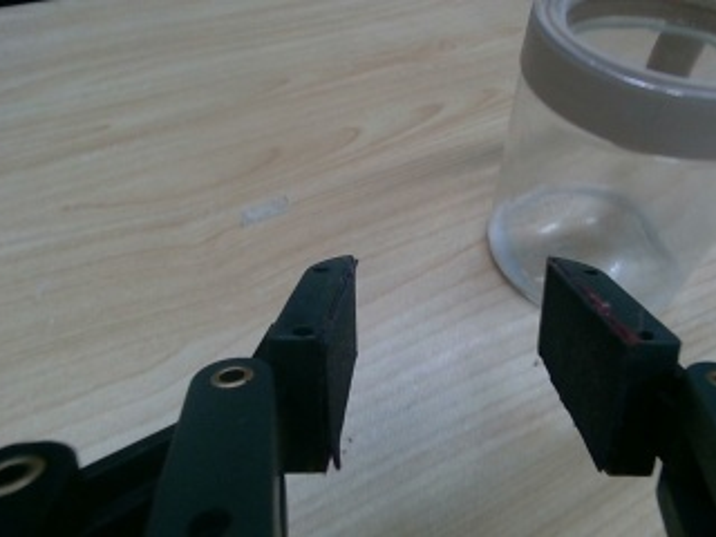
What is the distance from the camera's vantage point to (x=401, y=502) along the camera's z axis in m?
0.139

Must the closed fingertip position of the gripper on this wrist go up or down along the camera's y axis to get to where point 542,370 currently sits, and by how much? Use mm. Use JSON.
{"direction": "down", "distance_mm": 27}

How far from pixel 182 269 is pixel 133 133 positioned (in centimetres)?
10.3

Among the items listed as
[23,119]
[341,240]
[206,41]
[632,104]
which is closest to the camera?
[632,104]

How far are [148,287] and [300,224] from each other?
6.4 centimetres

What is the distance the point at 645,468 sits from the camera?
0.072 meters

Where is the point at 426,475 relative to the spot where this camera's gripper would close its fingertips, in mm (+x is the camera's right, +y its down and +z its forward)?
(0, 54, 31)

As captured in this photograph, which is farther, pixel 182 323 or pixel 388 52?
pixel 388 52

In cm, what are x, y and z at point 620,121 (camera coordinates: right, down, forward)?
(6.6, -3.7, 11.5)

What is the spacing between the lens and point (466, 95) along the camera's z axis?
270mm

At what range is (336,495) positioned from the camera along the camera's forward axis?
142 millimetres

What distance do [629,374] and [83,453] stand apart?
15.7 centimetres

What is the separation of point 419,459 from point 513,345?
0.173 ft

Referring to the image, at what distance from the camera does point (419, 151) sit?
240 mm

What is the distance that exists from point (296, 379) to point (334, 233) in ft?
0.448

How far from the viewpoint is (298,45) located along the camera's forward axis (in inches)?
12.27

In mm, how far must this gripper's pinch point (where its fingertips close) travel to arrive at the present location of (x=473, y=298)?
74

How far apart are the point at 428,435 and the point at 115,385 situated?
0.346ft

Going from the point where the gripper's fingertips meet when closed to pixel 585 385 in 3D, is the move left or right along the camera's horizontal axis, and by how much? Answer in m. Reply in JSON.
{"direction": "right", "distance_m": 0.019}

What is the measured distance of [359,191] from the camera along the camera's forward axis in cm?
22.4

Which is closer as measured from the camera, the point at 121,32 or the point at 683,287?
the point at 683,287

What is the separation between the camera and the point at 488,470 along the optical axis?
0.469 ft

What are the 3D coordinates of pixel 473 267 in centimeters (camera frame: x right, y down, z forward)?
(4.7, 0.0, 19.2)

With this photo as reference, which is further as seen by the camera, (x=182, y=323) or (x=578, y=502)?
(x=182, y=323)

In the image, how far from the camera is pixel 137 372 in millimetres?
172

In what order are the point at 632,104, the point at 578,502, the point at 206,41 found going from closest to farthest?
the point at 632,104
the point at 578,502
the point at 206,41

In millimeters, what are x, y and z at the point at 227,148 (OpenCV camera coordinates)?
(-64, -59, 248)
